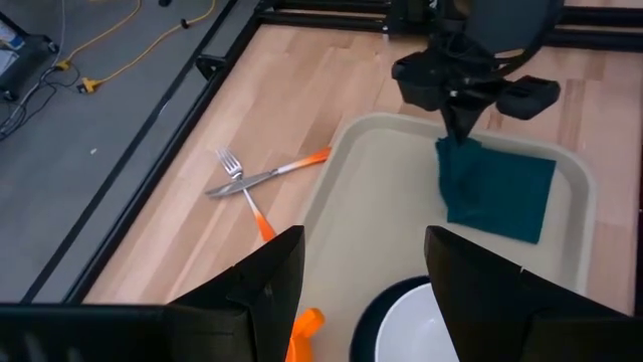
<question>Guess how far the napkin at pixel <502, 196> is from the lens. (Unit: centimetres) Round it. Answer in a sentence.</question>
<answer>The estimated depth of the napkin at pixel <502, 196> from the camera is 44 cm.</answer>
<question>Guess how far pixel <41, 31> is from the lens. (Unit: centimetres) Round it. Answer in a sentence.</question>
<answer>In this image, the depth of pixel <41, 31> is roughly 297 cm.</answer>
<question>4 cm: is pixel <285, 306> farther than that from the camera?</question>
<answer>yes</answer>
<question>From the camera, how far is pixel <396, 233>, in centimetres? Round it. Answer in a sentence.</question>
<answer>From the viewpoint of this photo, pixel <396, 233> is 46 cm away.</answer>
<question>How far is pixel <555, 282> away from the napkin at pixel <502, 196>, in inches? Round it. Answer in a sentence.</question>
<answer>Pixel <555, 282> and the napkin at pixel <502, 196> sit about 5 in from each other.</answer>
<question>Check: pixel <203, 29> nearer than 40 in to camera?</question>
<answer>no</answer>
